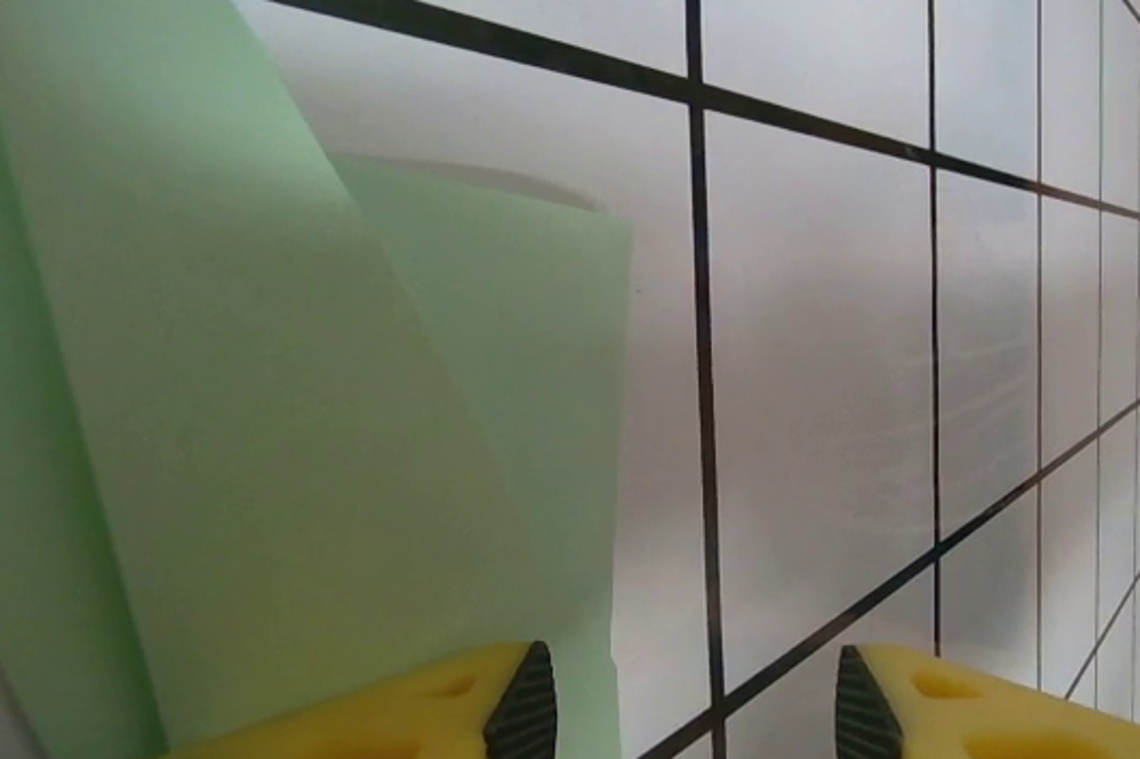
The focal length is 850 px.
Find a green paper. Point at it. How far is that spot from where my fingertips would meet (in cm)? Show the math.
Where the fingertips would meet: pixel (694, 680), depth ≈ 9.4 cm
Green paper: pixel (322, 532), depth ≈ 8.1 cm
Ahead = object depth − fingertip depth = 8.1 − 9.4 = -1.3 cm
Right of the fingertips ≈ -3.6 cm
Down from the fingertips ≈ -1.9 cm
Distance = √(ahead² + right² + down²) = √((-1.3)² + (-3.6)² + (-1.9)²) = 4.3 cm
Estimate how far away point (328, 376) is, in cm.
8.2
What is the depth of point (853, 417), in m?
0.178
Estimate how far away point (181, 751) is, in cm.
6.8
